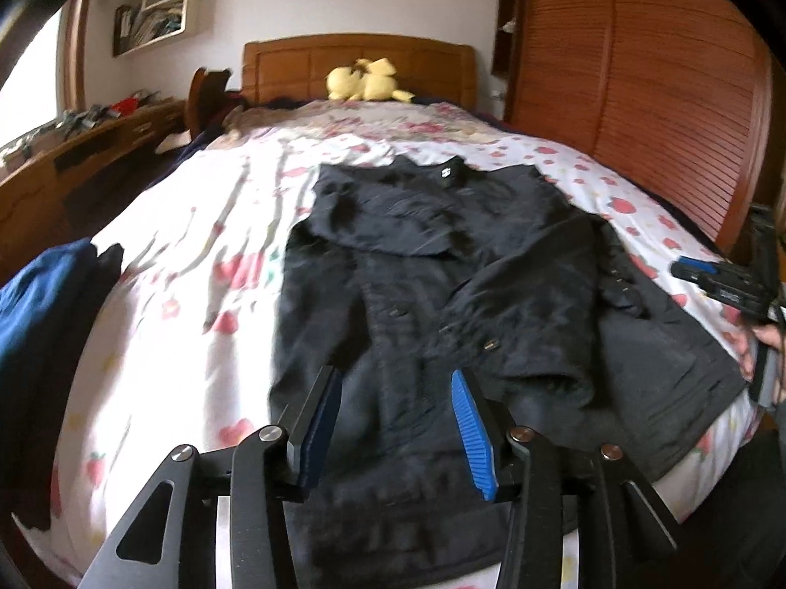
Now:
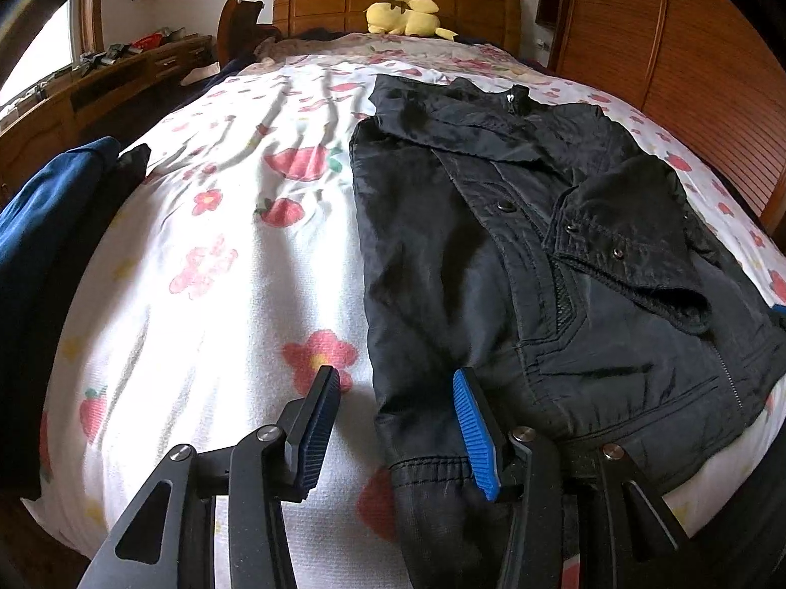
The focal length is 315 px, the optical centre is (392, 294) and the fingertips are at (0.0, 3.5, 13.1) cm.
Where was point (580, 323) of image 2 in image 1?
[440, 412]
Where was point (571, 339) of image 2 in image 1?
[430, 425]
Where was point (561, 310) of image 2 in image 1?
[423, 403]
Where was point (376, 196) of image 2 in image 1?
[289, 312]
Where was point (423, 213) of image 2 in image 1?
[323, 326]
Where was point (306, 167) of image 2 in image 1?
[247, 275]
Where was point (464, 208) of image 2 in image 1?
[361, 316]
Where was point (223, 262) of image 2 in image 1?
[183, 363]
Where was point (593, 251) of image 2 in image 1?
[462, 349]
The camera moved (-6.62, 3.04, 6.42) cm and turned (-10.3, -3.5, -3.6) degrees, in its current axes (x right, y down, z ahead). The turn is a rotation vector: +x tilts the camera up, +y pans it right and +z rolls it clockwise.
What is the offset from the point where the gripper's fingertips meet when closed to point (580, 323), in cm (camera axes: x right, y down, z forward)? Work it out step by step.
Same point in image 1: (440, 412)
Lens distortion: too large to triangulate
Depth ≈ 15.2 cm
Right of the camera ≈ 10.4 cm
Down from the camera ≈ 1.6 cm
Offset = (right, down, depth) - fingertips = (10.4, 1.6, 15.2) - (0.0, 3.5, 13.1) = (10.4, -1.9, 2.1) cm
Would the fingertips close on that exact spot? no
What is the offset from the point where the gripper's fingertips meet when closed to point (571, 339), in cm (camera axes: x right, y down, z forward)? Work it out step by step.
Same point in image 1: (430, 425)
Lens distortion: too large to triangulate
Depth ≈ 14.6 cm
Right of the camera ≈ 9.4 cm
Down from the camera ≈ 2.4 cm
Offset = (right, down, depth) - fingertips = (9.4, 2.4, 14.6) - (0.0, 3.5, 13.1) = (9.4, -1.1, 1.5) cm
Would the fingertips close on that exact spot? no
